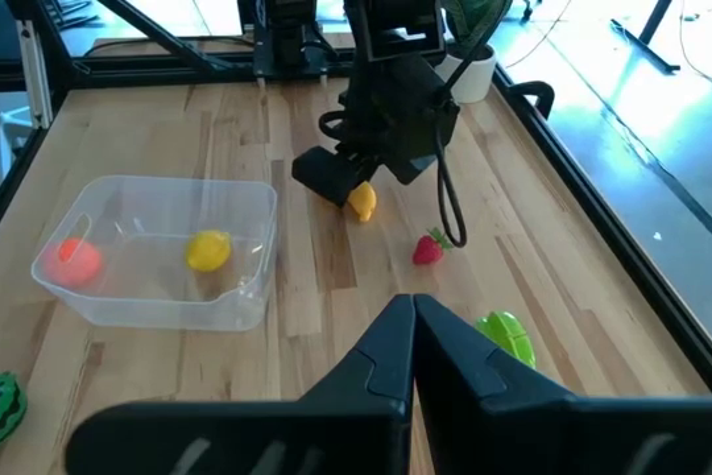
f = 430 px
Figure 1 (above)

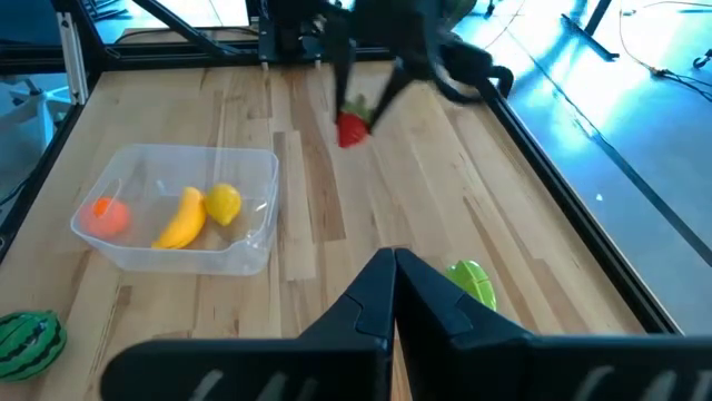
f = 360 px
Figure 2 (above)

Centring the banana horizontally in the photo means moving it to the right.
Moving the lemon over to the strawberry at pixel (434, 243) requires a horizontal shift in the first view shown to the right.
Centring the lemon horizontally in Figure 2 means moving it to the right.
